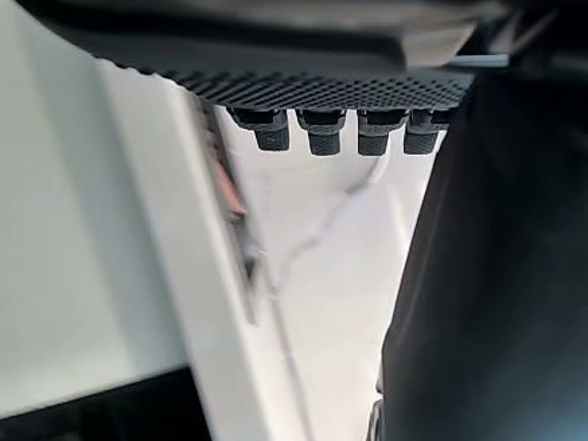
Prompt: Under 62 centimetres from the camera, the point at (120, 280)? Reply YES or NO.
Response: YES

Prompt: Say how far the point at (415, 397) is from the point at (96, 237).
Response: 31.9 centimetres

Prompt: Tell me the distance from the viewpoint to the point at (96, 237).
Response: 33.4 centimetres

